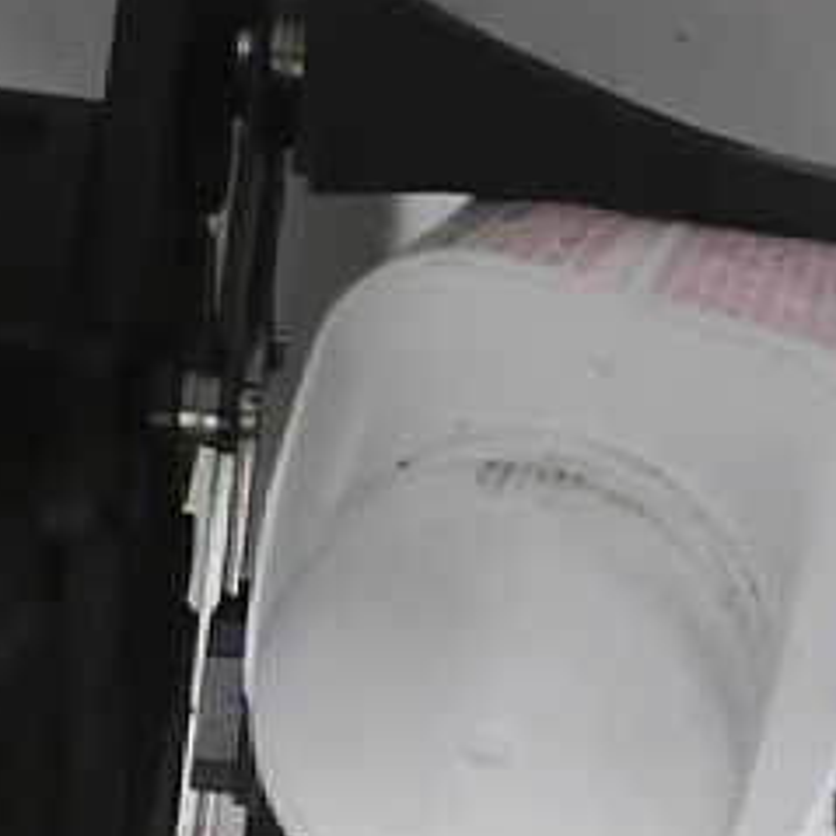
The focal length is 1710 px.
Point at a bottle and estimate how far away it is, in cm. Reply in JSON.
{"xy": [589, 505], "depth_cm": 13.0}
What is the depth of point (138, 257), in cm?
17.6
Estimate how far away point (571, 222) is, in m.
0.176
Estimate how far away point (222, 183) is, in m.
0.197
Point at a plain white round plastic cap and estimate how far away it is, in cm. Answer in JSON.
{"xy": [501, 704], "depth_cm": 12.8}
